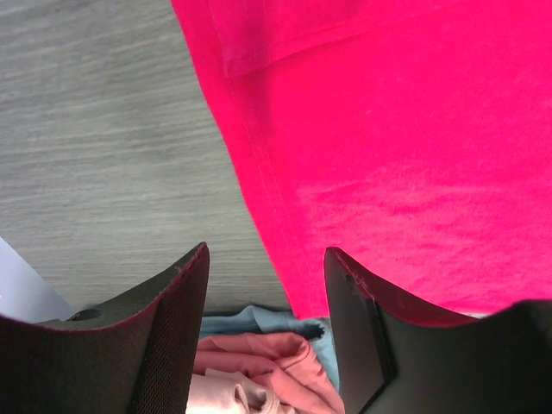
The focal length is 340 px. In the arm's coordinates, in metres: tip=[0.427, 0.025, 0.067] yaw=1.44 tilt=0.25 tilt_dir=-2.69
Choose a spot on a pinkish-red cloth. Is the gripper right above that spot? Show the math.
Pinkish-red cloth: at (279, 361)
Spot straight below the gripper: (282, 184)
Gap right in the image ≈ 0.004 m
Gap up in the image ≈ -0.142 m
Image right, in the arm's axes = (cos(yaw), sin(yaw)) = (cos(1.44), sin(1.44)) = (0.130, 0.991)
Image up, in the arm's axes = (-sin(yaw), cos(yaw)) = (-0.991, 0.130)
Move = gap right × image right + gap up × image up = 0.004 × (0.130, 0.991) + (-0.142) × (-0.991, 0.130) = (0.141, -0.014) m
New position = tip + move = (0.427, 0.025) + (0.141, -0.014) = (0.568, 0.011) m
Length of the move = √(0.141² + (-0.014)²) = 0.142 m
Lined up (within 0.02 m)? 0.142 ≥ 0.02, so no
